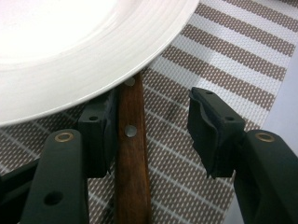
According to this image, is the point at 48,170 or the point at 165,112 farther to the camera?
the point at 165,112

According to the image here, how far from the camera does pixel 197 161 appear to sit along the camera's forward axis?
104 millimetres

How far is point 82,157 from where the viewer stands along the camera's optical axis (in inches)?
2.40

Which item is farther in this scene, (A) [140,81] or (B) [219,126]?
(A) [140,81]

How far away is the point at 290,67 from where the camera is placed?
133 millimetres

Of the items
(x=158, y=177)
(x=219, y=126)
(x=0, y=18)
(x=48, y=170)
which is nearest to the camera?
(x=48, y=170)

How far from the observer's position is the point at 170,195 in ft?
0.319

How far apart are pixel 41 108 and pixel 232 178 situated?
0.093 metres

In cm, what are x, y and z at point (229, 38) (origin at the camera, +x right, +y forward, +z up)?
(5.3, 13.7, 4.9)

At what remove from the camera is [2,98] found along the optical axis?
0.250 ft

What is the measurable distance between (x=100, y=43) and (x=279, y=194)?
89 mm

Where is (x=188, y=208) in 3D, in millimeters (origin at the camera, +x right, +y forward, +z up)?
(19, 96, -45)

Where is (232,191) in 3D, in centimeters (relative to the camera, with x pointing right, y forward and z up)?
(4.1, 10.1, -3.9)

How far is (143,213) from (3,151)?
7.7 cm

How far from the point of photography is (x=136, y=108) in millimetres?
98

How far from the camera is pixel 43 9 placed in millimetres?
126

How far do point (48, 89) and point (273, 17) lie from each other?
15.7cm

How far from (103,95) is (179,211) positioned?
2.52 inches

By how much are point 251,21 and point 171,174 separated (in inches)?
4.73

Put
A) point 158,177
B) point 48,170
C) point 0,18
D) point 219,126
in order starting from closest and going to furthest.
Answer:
point 48,170 → point 219,126 → point 158,177 → point 0,18

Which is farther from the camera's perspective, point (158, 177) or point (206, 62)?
point (206, 62)

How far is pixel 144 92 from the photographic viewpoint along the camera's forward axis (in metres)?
0.117

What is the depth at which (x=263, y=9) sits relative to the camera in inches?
5.86
